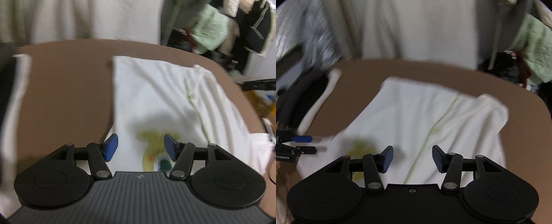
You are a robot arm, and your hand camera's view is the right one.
Q: Checking: how far is point (376, 108) from my camera right now? Tell me briefly.
A: Estimated at 449mm.
Q: Tell me the distance between the camera and the pale curtain at (423, 29). Tell me briefly.
A: 605mm.
Q: For point (320, 85) and the brown table at (517, 137), which is farther from the camera? Tell me briefly.
A: point (320, 85)
Q: Roughly how far is the brown table at (517, 137) from the white garment at (406, 110) in the actual scene? Tell me briefly.
A: Approximately 400mm.
Q: Quick one: depth of point (453, 157)? Tell me briefly.
A: Roughly 92mm from the viewpoint.
Q: How far does the white garment at (406, 110) lie from the point of view of this shot? Tell me briefly.
A: It's about 430mm away.
Q: Assess if point (328, 200) is at a larger distance from the camera than point (315, 130). Yes or no?
A: No.
